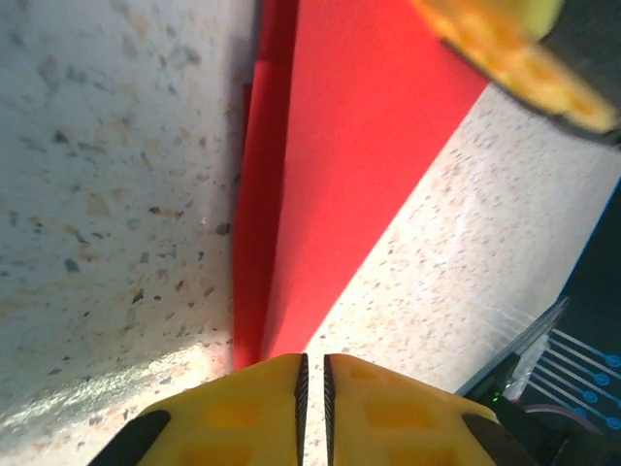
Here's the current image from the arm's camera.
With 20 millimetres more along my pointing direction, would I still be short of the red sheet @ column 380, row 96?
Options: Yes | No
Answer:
Yes
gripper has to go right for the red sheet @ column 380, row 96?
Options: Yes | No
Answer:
Yes
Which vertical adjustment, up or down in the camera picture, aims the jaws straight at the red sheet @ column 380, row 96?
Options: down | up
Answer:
up
